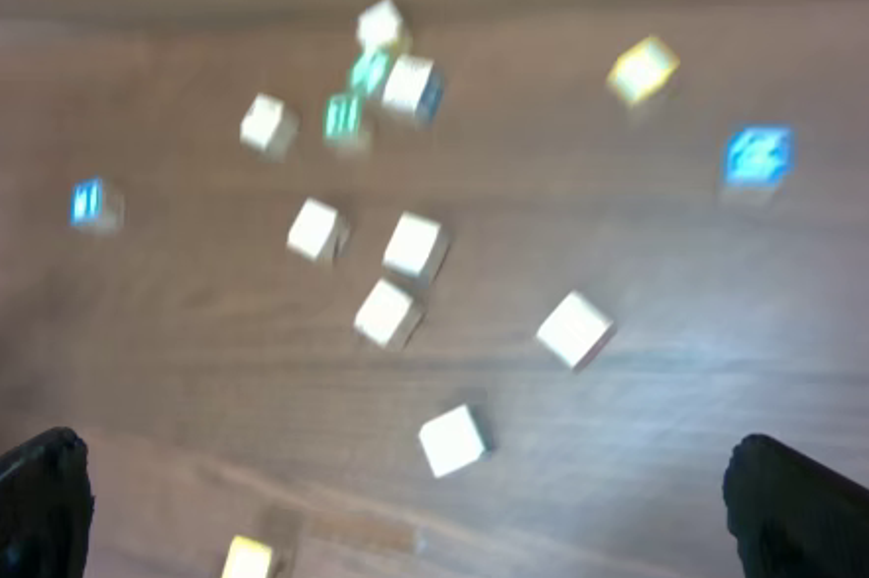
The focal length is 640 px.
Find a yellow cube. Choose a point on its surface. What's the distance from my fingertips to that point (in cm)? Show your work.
Where the fingertips would meet: at (421, 465), depth ~ 9.5 cm
Yellow cube: at (645, 67), depth ~ 41.7 cm
Forward = object depth - fingertip depth = 41.7 - 9.5 = 32.2 cm
Right of the fingertips ~ 14.6 cm
Down from the fingertips ~ -14.2 cm
Distance = sqrt(forward**2 + right**2 + down**2) = sqrt(32.2**2 + 14.6**2 + (-14.2)**2) = 38.1 cm
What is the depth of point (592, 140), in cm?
44.7
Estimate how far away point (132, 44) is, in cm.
64.9
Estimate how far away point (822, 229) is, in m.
0.38
